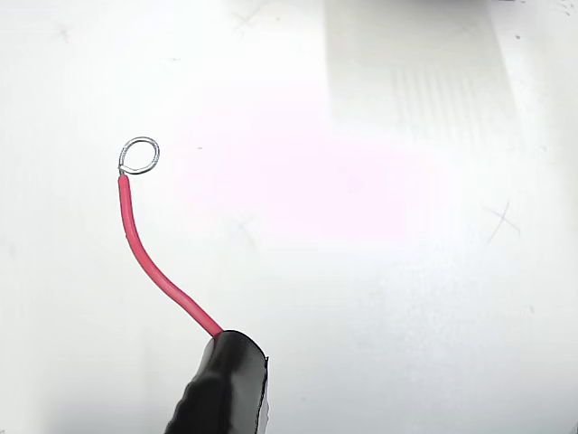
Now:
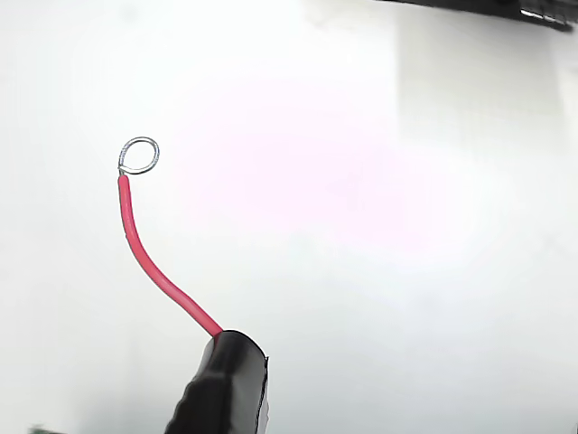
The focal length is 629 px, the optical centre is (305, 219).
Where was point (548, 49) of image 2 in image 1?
[488, 17]
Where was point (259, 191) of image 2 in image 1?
[189, 194]
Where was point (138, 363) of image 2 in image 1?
[83, 375]
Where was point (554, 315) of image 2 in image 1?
[508, 294]
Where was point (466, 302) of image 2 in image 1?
[408, 289]
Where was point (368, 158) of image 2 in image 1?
[297, 150]
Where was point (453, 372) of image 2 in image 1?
[399, 363]
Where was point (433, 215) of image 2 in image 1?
[368, 202]
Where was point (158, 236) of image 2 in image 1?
[95, 248]
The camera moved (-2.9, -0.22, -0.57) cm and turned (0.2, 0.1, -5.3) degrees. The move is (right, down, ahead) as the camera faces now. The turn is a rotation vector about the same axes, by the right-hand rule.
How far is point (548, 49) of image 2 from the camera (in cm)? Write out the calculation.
In image 1: (488, 17)
Lens distortion: too large to triangulate
Depth by eye ≈ 31.3 cm
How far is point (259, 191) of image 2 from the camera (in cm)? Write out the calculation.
In image 1: (189, 194)
Lens distortion: small
Without the rotation = (189, 194) rotated by (-0.2, -0.1, 5.3) degrees = (191, 186)
Shift in x = 191 − 259 = -68 px
Pixels from centre = 191 − 305 = -114 px
Depth = (focal length × move right − pixels from centre × move ahead) / shift = (629 × (-2.9) − (-114) × (-0.57)) / (-68) = (-1824.1 − 64.98) / (-68) = -1889.08 / (-68) = 27.8 cm
